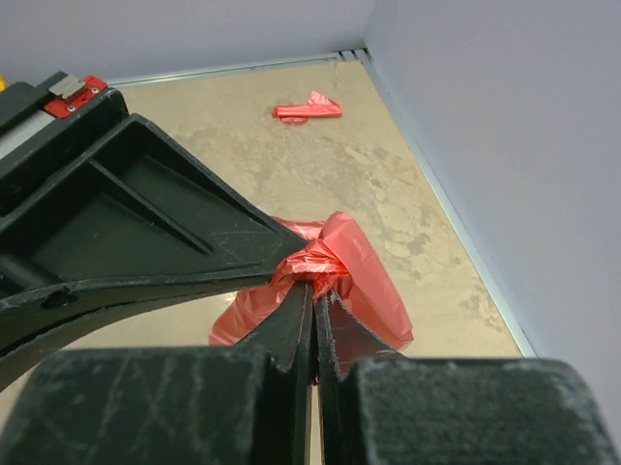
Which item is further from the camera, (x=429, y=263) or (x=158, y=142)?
(x=429, y=263)

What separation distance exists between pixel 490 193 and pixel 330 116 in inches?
11.95

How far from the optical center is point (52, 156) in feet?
0.377

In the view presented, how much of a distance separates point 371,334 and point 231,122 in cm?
61.0

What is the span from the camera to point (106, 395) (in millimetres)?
31

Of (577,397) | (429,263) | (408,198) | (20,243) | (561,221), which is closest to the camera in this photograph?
(577,397)

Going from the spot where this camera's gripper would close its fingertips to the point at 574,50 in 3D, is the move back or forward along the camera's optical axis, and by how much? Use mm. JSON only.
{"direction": "forward", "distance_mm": 288}

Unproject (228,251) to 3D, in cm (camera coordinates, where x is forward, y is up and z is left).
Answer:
(13.4, -0.5, 3.1)

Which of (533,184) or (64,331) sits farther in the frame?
(533,184)

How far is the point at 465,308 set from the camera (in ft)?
1.931

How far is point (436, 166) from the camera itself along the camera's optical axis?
0.690m

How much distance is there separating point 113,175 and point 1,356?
66mm

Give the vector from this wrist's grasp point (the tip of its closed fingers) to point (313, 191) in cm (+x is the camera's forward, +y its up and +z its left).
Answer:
(46.6, 9.4, 0.5)

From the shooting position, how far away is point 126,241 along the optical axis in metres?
0.128

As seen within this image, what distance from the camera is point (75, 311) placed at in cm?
12.0

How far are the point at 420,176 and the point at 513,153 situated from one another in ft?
0.540

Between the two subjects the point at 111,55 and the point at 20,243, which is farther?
the point at 111,55

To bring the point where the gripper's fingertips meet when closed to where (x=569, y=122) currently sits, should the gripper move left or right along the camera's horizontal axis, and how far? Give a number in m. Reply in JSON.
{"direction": "right", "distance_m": 0.311}

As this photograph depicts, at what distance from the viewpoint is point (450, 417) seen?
1.19 inches

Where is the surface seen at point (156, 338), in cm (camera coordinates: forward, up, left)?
(47.7, -12.6, 20.3)

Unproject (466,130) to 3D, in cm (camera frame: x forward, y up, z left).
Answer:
(61.7, 17.6, -24.0)

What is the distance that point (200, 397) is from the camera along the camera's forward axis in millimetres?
31

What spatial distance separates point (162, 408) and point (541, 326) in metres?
0.662

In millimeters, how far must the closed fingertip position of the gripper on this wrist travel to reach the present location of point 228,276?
35

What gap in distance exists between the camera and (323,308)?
0.349 ft

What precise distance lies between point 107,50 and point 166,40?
9.5 centimetres

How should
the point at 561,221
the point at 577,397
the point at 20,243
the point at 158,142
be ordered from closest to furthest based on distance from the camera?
the point at 577,397
the point at 20,243
the point at 158,142
the point at 561,221
